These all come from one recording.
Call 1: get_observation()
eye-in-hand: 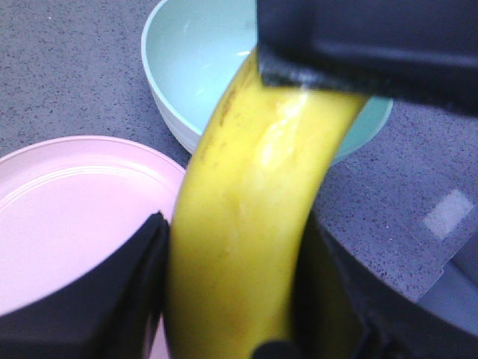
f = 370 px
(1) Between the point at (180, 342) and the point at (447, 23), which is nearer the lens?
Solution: The point at (447, 23).
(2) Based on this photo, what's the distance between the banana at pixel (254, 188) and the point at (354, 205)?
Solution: 26.7 centimetres.
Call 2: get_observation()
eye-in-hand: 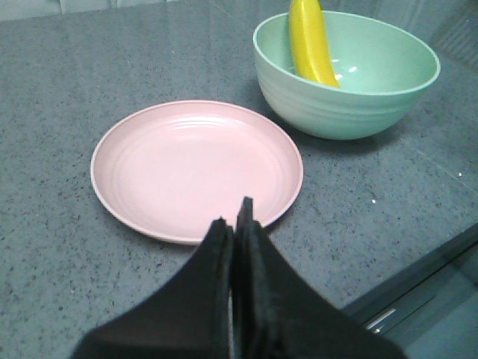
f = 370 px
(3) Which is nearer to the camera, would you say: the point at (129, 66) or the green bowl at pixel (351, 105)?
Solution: The green bowl at pixel (351, 105).
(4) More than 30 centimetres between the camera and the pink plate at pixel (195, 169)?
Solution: Yep.
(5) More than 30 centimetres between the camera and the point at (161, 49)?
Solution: Yep.
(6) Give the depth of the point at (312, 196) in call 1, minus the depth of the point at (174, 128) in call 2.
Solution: -30.2 centimetres.
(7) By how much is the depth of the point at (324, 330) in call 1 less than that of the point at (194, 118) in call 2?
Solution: 32.7 centimetres.
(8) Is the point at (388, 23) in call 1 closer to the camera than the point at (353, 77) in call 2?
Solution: Yep.
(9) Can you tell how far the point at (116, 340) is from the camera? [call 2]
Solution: 5.5 centimetres.
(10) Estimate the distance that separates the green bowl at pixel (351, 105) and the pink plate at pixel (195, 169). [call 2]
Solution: 16.1 centimetres.
